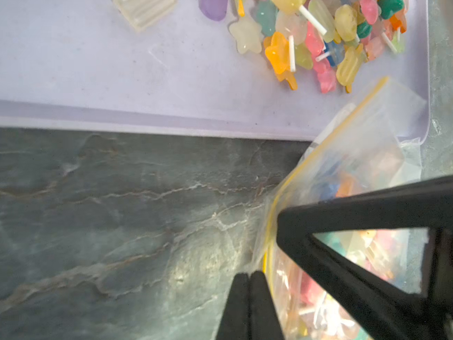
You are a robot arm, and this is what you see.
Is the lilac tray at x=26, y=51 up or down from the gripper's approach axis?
up
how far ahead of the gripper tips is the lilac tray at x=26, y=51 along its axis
1.1in
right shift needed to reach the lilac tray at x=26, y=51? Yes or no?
no
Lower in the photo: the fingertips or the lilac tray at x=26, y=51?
the fingertips
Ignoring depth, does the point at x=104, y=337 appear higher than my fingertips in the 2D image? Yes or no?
no
